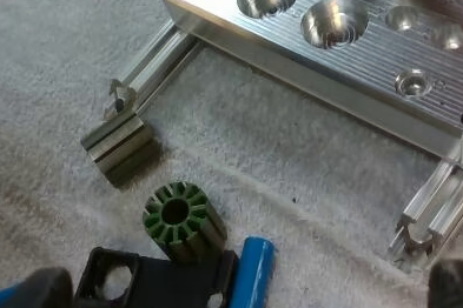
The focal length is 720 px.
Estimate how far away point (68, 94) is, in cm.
54.1
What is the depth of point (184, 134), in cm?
48.9
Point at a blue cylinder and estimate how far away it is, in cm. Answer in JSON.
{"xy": [256, 263], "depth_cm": 40.7}
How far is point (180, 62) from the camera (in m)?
0.519
